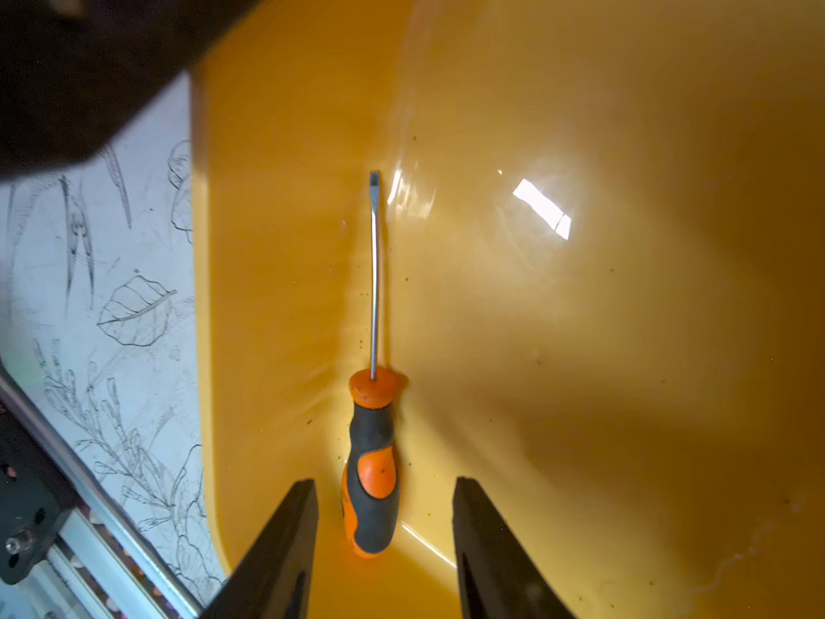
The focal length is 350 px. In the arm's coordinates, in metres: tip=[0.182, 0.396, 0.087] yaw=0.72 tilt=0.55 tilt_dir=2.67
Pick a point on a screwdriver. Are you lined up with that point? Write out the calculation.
Screwdriver: pixel (369, 484)
Spot straight below the gripper: (414, 437)
Gap right in the image ≈ -0.017 m
Gap up in the image ≈ -0.016 m
Image right, in the arm's axes = (cos(yaw), sin(yaw)) = (cos(0.72), sin(0.72)) = (0.752, 0.659)
Image up, in the arm's axes = (-sin(yaw), cos(yaw)) = (-0.659, 0.752)
Move = gap right * image right + gap up * image up = -0.017 * (0.752, 0.659) + (-0.016) * (-0.659, 0.752) = (-0.002, -0.023) m
New position = tip + move = (0.182, 0.396) + (-0.002, -0.023) = (0.180, 0.373) m
Length of the move = sqrt((-0.002)^2 + (-0.023)^2) = 0.023 m
Lined up (within 0.02 m)? 0.023 >= 0.02, so no
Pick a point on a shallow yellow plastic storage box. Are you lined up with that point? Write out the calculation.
Shallow yellow plastic storage box: pixel (638, 344)
Spot straight below the gripper: (414, 437)
Gap right in the image ≈ 0.072 m
Gap up in the image ≈ 0.041 m
Image right, in the arm's axes = (cos(yaw), sin(yaw)) = (cos(0.72), sin(0.72)) = (0.752, 0.659)
Image up, in the arm's axes = (-sin(yaw), cos(yaw)) = (-0.659, 0.752)
Move = gap right * image right + gap up * image up = 0.072 * (0.752, 0.659) + 0.041 * (-0.659, 0.752) = (0.027, 0.078) m
New position = tip + move = (0.182, 0.396) + (0.027, 0.078) = (0.209, 0.474) m
Length of the move = sqrt(0.027^2 + 0.078^2) = 0.083 m
Lined up (within 0.02 m)? 0.083 >= 0.02, so no
